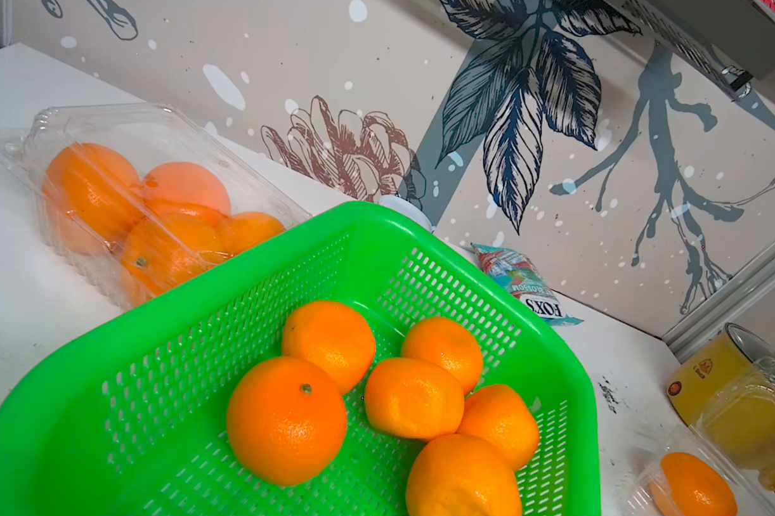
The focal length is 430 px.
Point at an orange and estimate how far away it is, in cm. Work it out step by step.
Pixel: (287, 419)
Endpoints: (243, 378), (328, 463)
Apparent size = sqrt((328 - 243)**2 + (463 - 378)**2) = 120 px
Actual size ~ 7.1 cm
Depth = focal length * actual size / apparent size = 430 * 7.1 / 120 = 25.4 cm
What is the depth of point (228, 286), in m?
0.26
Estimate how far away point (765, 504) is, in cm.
57.2
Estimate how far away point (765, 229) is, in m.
0.74
